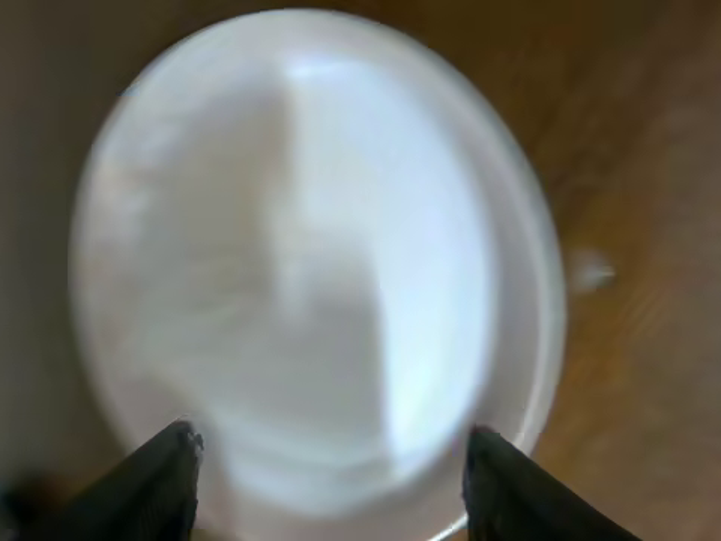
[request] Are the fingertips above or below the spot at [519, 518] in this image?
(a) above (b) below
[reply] (a) above
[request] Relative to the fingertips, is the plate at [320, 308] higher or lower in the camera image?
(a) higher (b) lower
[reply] (a) higher
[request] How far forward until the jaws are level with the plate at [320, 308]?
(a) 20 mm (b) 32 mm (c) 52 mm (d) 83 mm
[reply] (d) 83 mm
